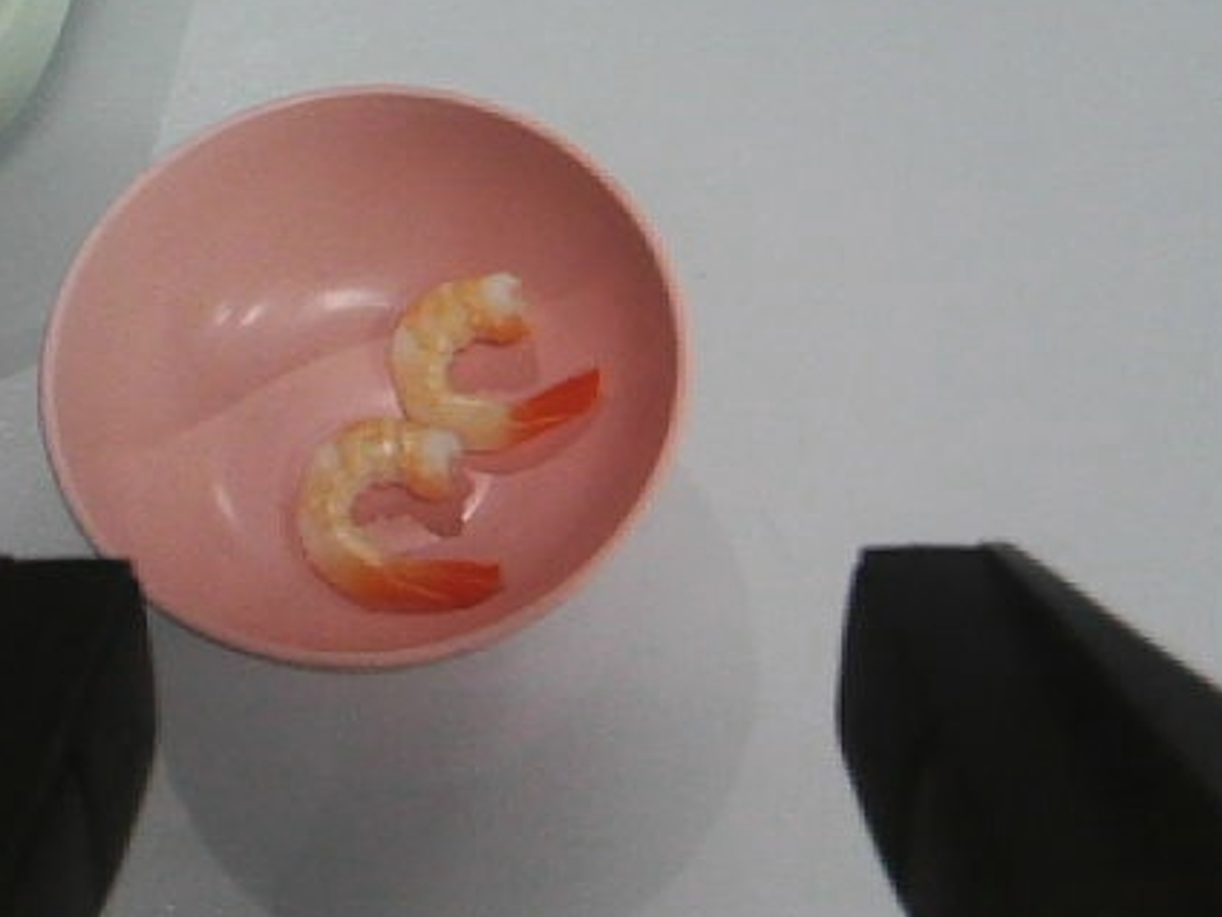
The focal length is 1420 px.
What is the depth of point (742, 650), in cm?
32.4
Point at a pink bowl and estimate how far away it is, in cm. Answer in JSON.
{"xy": [229, 307], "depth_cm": 34.0}
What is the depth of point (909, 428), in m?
0.351
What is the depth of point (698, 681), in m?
0.321
